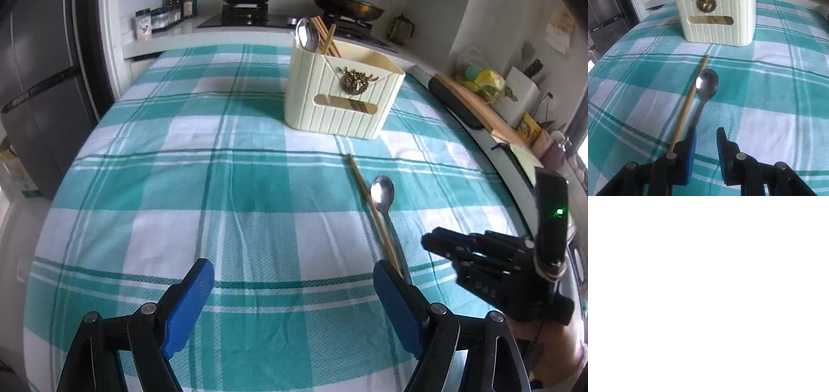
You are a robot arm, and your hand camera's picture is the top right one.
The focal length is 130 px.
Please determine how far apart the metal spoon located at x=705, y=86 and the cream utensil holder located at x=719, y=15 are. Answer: 14.0 cm
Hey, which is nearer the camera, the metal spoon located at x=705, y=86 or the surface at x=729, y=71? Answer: the metal spoon located at x=705, y=86
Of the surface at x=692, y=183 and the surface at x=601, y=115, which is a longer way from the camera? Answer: the surface at x=601, y=115
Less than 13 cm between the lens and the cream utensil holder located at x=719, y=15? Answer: nope
